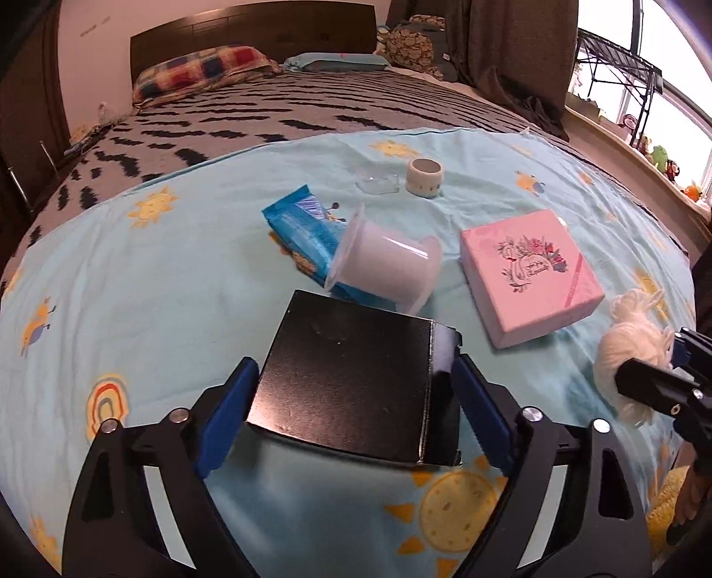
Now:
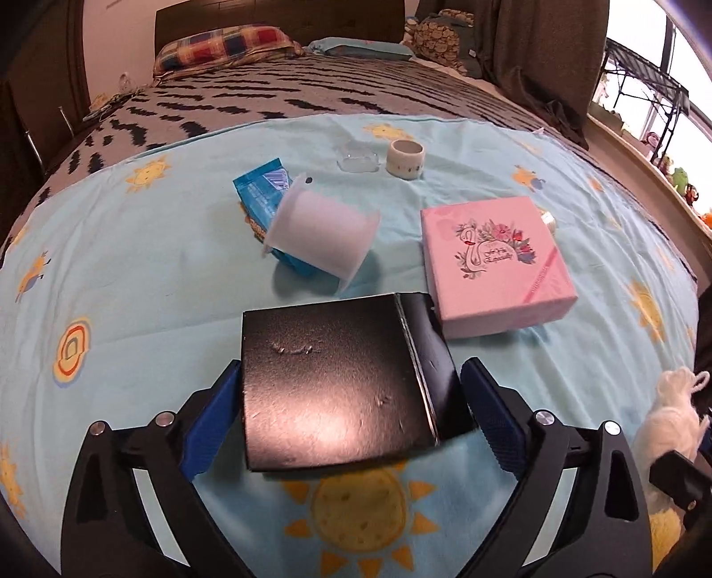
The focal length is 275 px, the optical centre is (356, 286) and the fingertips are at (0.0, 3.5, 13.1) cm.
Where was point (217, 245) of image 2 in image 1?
[257, 283]
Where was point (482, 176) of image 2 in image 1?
[494, 188]
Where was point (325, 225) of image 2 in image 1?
[394, 258]
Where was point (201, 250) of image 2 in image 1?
[240, 290]
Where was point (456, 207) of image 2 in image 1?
[494, 227]
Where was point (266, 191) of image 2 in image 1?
[305, 221]
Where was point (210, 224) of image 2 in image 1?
[242, 259]
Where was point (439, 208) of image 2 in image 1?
[478, 228]
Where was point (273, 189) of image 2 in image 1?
[312, 219]
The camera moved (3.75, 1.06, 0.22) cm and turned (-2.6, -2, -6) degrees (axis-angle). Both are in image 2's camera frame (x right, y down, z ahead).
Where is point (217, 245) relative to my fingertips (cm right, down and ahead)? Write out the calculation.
In image 1: (257, 283)
Lens distortion: too large to triangulate
Estimated depth ≈ 16.4 cm
Right of the camera ≈ -9.2 cm
Down from the camera ≈ -2.7 cm
Offset = (right, down, depth) - fingertips = (-9.2, -2.7, 16.4) - (0.0, 3.5, 13.1) = (-9.2, -6.2, 3.3) cm
Would the fingertips close on that exact spot? no
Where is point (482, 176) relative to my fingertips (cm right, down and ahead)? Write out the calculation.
In image 1: (494, 188)
Lens distortion: too large to triangulate
Estimated depth ≈ 23.4 cm
Right of the camera ≈ 12.3 cm
Down from the camera ≈ -10.8 cm
Offset = (right, down, depth) - fingertips = (12.3, -10.8, 23.4) - (0.0, 3.5, 13.1) = (12.3, -14.3, 10.3) cm
Would the fingertips close on that exact spot? no
